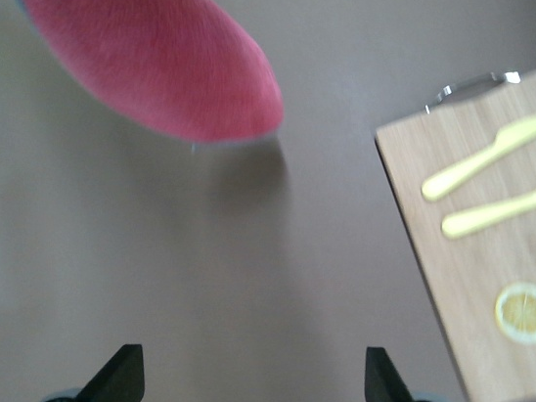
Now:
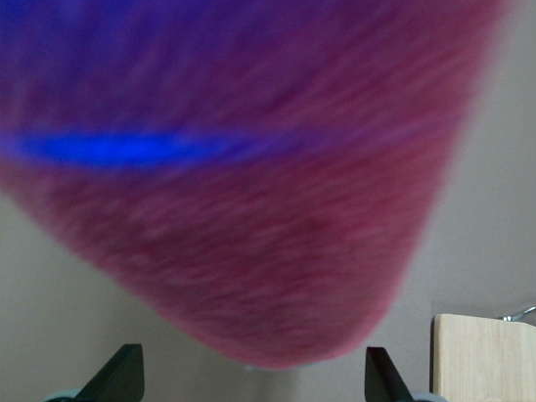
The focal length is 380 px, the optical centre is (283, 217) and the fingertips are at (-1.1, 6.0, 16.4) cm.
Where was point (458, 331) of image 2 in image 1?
[392, 136]
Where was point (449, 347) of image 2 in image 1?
[390, 150]
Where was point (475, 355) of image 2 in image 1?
[411, 146]
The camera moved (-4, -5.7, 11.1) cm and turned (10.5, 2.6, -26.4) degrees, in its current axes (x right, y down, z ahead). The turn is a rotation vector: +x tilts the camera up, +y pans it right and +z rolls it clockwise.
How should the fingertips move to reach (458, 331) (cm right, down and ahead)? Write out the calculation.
Match in image 1: (392, 136)
Lens distortion: small
With the camera's turn undone = (392, 136) rotated by (-10.5, -2.6, 26.4) degrees = (382, 256)
Parallax in x = 382 − 458 = -76 px
Pixels from centre = 382 − 283 = 99 px
Depth = (focal length × move right − pixels from centre × move ahead) / parallax = (380 × (-4) − 99 × 11.1) / (-76) = (-1520 − 1098.9) / (-76) = -2618.9 / (-76) = 34.5 cm
Right of the camera ≈ 16.1 cm
Down from the camera ≈ 10.4 cm
From the fingertips = (right, down, depth) − fingertips = (16.1, 10.4, 34.5) − (-1.1, 6.0, 16.4) = (17.2, 4.4, 18.1) cm
Between the fingers? no
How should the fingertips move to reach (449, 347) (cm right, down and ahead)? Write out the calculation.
Match in image 1: (390, 150)
Lens distortion: small
With the camera's turn undone = (390, 150) rotated by (-10.5, -2.6, 26.4) degrees = (374, 268)
Parallax in y = 268 − 347 = -79 px
Pixels from centre = 268 − 217 = 51 px
Depth = (focal length × move down − pixels from centre × move ahead) / parallax = (380 × (-5.7) − 51 × 11.1) / (-79) = (-2166 − 566.1) / (-79) = -2732.1 / (-79) = 34.6 cm
Right of the camera ≈ 15.3 cm
Down from the camera ≈ 12.0 cm
From the fingertips = (right, down, depth) − fingertips = (15.3, 12.0, 34.6) − (-1.1, 6.0, 16.4) = (16.4, 6.0, 18.2) cm
Between the fingers? no
